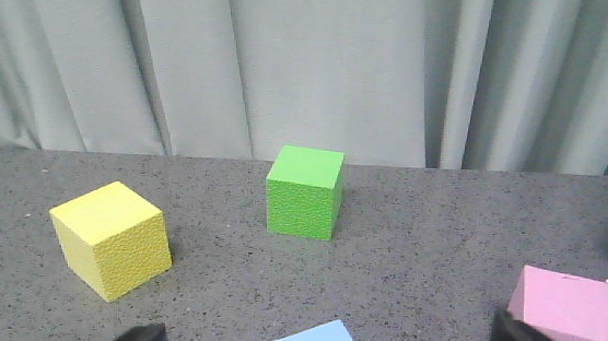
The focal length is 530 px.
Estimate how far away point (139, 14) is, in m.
0.517
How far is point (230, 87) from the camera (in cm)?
54.6
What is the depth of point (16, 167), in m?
0.567
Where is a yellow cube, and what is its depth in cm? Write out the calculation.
Location: (113, 235)
Opposite edges: (94, 190), (135, 287)
Span in pixels = sqrt((135 - 94)^2 + (287 - 190)^2) = 105 px
Physical span ≈ 8.4 cm
Distance from the camera = focal length * physical span / span in pixels = 530 * 8.4 / 105 = 42.4 cm
